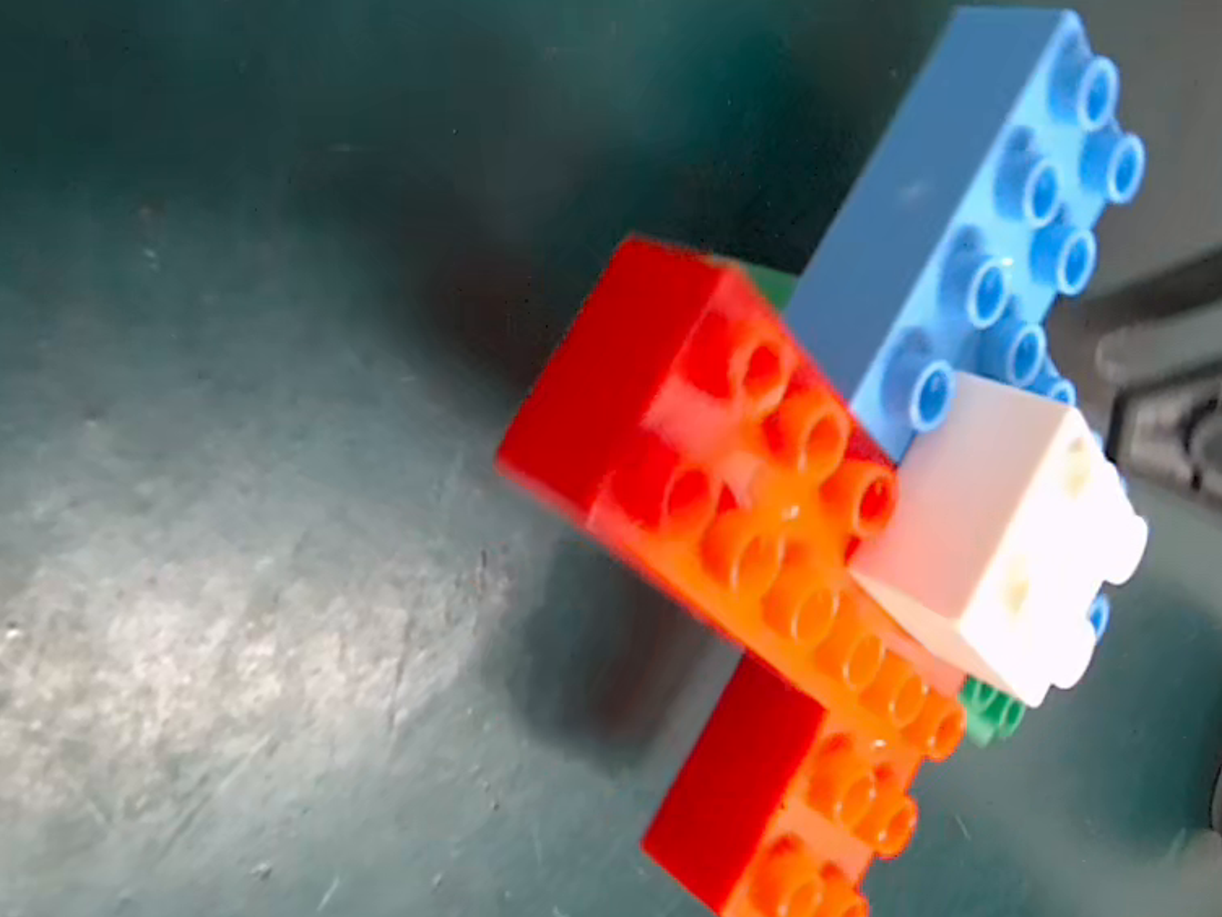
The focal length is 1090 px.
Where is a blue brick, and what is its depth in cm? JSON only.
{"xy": [961, 244], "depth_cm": 14.6}
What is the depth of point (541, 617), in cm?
16.7
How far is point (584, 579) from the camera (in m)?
0.17
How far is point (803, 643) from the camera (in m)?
0.14
